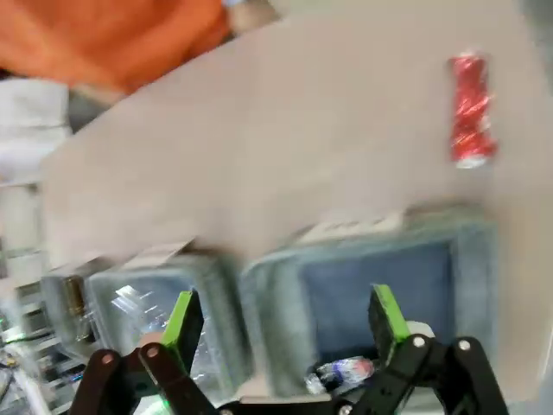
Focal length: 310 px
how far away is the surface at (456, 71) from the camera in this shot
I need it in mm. 266 mm.
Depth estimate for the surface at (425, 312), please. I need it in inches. 13.6 in.
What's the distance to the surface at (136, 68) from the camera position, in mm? 443 mm.
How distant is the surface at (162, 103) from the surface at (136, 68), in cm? 8.6 cm.
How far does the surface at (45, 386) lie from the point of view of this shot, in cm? 157.2 cm.
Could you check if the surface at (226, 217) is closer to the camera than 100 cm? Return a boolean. True
